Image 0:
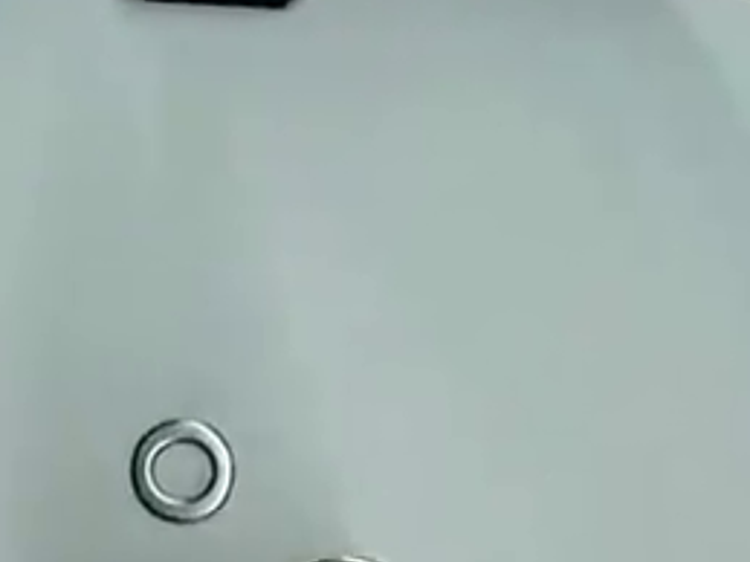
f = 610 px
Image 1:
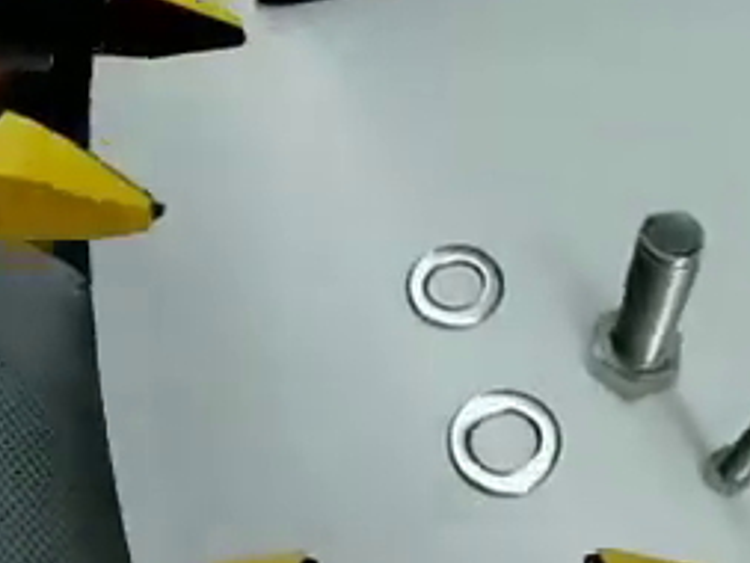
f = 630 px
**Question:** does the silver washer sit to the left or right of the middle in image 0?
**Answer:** Left.

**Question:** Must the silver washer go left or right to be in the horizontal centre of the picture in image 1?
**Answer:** Left.

